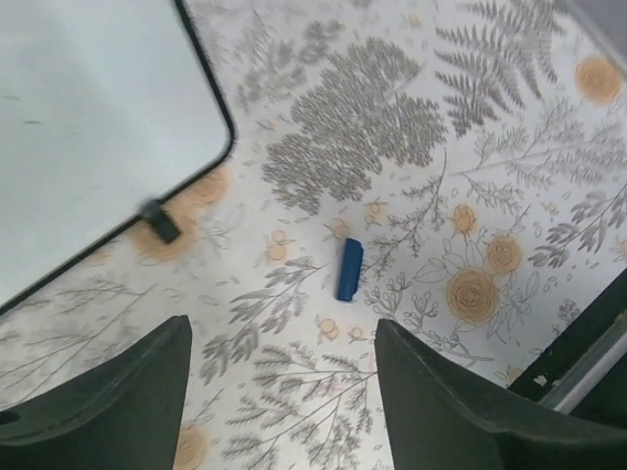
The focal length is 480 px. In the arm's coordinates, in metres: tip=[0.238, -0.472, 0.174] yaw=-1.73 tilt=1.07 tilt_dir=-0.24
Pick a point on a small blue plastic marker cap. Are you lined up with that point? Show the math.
Small blue plastic marker cap: pixel (350, 269)
Spot straight below the gripper: (248, 346)
Gap right in the picture ≈ 0.067 m
Gap up in the picture ≈ 0.051 m
Picture right, in the arm's axes = (cos(yaw), sin(yaw)) = (cos(-1.73), sin(-1.73)) = (-0.159, -0.987)
Picture up, in the arm's axes = (-sin(yaw), cos(yaw)) = (0.987, -0.159)
Move = gap right × picture right + gap up × picture up = 0.067 × (-0.159, -0.987) + 0.051 × (0.987, -0.159) = (0.040, -0.074) m
New position = tip + move = (0.238, -0.472) + (0.040, -0.074) = (0.278, -0.546) m
Length of the move = √(0.040² + (-0.074)²) = 0.084 m
Lined up (within 0.02 m)? 0.084 ≥ 0.02, so no
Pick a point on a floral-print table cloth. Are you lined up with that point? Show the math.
Floral-print table cloth: pixel (450, 140)
Spot straight below the gripper: (248, 346)
Gap right in the picture ≈ 0.148 m
Gap up in the picture ≈ 0.153 m
Picture right, in the arm's axes = (cos(yaw), sin(yaw)) = (cos(-1.73), sin(-1.73)) = (-0.159, -0.987)
Picture up, in the arm's axes = (-sin(yaw), cos(yaw)) = (0.987, -0.159)
Move = gap right × picture right + gap up × picture up = 0.148 × (-0.159, -0.987) + 0.153 × (0.987, -0.159) = (0.127, -0.170) m
New position = tip + move = (0.238, -0.472) + (0.127, -0.170) = (0.365, -0.642) m
Length of the move = √(0.127² + (-0.170)²) = 0.212 m
Lined up (within 0.02 m)? 0.212 ≥ 0.02, so no
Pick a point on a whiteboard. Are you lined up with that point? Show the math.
Whiteboard: pixel (22, 115)
Spot straight below the gripper: (248, 346)
Gap right in the picture ≈ -0.112 m
Gap up in the picture ≈ 0.099 m
Picture right, in the arm's axes = (cos(yaw), sin(yaw)) = (cos(-1.73), sin(-1.73)) = (-0.159, -0.987)
Picture up, in the arm's axes = (-sin(yaw), cos(yaw)) = (0.987, -0.159)
Move = gap right × picture right + gap up × picture up = -0.112 × (-0.159, -0.987) + 0.099 × (0.987, -0.159) = (0.116, 0.095) m
New position = tip + move = (0.238, -0.472) + (0.116, 0.095) = (0.354, -0.377) m
Length of the move = √(0.116² + 0.095²) = 0.150 m
Lined up (within 0.02 m)? 0.150 ≥ 0.02, so no
